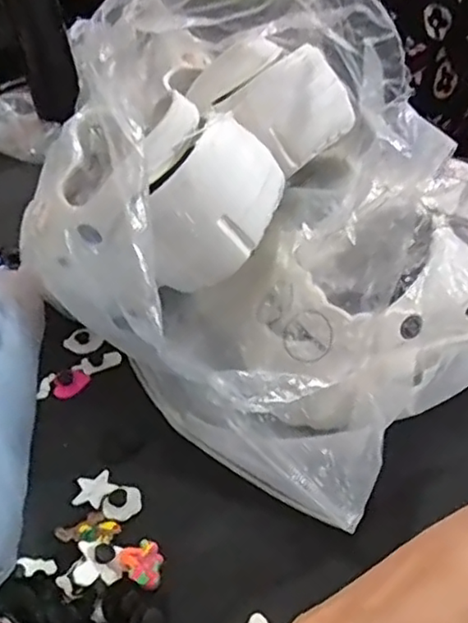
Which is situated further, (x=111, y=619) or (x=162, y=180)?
(x=162, y=180)

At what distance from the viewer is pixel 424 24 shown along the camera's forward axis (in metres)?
1.31

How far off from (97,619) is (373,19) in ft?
1.23

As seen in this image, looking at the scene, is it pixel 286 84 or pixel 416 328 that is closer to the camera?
pixel 416 328

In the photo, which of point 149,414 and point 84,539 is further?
point 149,414

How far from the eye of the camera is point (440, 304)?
0.38 meters

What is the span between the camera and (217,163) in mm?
358

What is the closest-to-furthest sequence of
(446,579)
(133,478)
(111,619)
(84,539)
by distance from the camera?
(446,579)
(111,619)
(84,539)
(133,478)

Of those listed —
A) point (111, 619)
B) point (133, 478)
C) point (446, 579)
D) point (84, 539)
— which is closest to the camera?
point (446, 579)

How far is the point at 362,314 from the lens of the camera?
1.178ft

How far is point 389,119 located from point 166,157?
0.424 ft

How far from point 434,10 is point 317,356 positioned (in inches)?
45.98

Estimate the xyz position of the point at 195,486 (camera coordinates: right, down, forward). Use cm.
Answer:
(-2.3, 10.7, 38.2)

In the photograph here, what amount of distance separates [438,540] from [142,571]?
20.2 cm

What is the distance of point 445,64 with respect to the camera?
1.39 metres

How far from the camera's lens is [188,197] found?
1.170 ft

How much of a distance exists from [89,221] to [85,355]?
5.44 inches

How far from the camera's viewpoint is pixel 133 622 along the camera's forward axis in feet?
1.04

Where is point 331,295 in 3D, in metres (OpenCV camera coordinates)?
(0.057, -0.009, 0.366)

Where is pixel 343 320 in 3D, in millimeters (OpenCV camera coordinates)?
(63, 6, 359)

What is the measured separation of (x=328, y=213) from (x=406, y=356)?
0.10 metres

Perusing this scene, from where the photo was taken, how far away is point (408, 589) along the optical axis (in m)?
0.17

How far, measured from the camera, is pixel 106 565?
34.6cm
